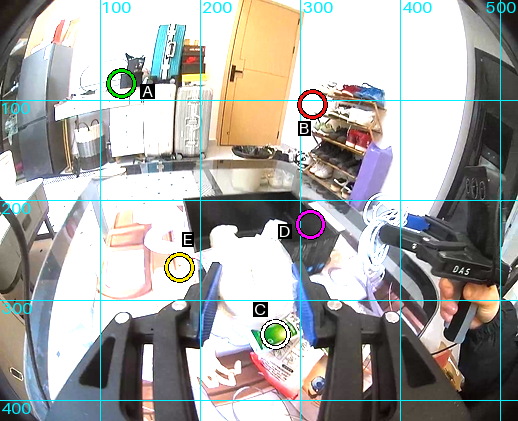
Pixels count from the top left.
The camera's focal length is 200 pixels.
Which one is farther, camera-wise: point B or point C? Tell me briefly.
point B
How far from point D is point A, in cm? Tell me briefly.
About 227.1 cm, straight-line.
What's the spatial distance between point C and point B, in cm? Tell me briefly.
approx 242.5 cm
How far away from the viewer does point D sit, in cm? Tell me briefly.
Approximately 28.2 cm.
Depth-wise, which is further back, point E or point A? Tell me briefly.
Point A is further away.
